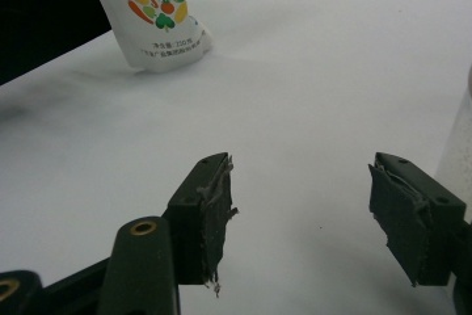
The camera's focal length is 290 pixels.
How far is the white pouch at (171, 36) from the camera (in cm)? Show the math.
Actual size ≈ 8.5 cm
Endpoints: (116, 36), (210, 36)
Size in the image = 210 − 116 = 94 px
Distance = focal length × actual size ÷ size in the image = 290 × 8.5 ÷ 94 = 26.2 cm
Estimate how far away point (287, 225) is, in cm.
14.5
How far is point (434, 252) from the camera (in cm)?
6.7
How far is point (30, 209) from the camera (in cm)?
18.2
